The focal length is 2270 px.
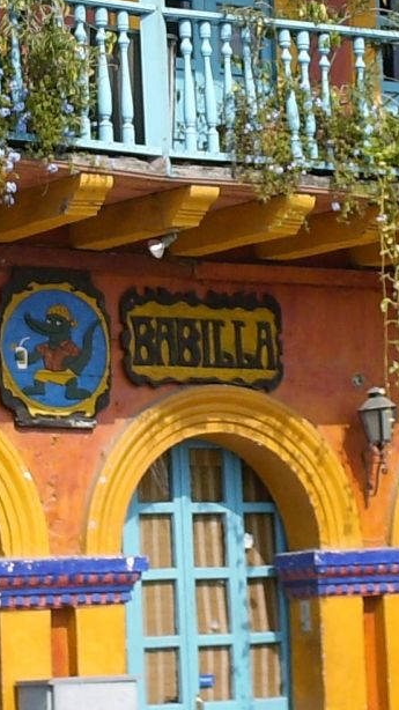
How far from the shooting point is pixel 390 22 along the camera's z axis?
14150mm

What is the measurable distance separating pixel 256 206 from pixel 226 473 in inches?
84.1

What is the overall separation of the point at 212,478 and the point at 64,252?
1920 millimetres

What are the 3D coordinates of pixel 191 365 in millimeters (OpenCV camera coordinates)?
(-51, 68, 14301)

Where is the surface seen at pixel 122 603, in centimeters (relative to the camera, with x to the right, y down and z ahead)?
(-46, 148, 1368)

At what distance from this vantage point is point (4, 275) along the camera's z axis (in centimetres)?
1359

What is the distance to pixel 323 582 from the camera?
14561mm

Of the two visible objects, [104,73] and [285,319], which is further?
[285,319]

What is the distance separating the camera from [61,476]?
44.9ft

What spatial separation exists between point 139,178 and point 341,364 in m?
2.74

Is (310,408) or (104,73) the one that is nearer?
(104,73)

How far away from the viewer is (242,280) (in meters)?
14.6

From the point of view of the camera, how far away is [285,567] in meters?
14.8

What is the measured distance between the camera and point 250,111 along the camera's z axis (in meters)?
13.1

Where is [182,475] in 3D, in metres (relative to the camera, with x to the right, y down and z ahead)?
(-0.11, 0.77, 14.61)

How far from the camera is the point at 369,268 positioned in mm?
15095

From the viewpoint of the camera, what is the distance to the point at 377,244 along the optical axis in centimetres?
1470

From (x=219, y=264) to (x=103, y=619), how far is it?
7.93ft

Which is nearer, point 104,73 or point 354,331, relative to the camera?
point 104,73

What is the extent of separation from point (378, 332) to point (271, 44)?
2.38 m

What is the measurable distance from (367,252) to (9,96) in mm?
3481
